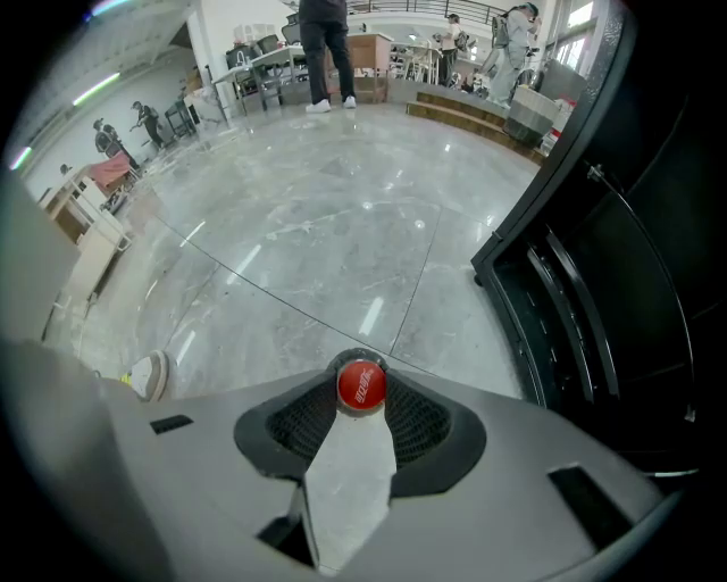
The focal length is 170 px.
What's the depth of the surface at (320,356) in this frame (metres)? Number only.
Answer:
0.255
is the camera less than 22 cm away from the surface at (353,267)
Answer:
no
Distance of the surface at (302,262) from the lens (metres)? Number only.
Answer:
0.335
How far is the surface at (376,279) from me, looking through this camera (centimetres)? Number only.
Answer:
32.1
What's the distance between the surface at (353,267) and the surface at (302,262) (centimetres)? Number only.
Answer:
10.6
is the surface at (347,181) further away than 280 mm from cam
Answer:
yes
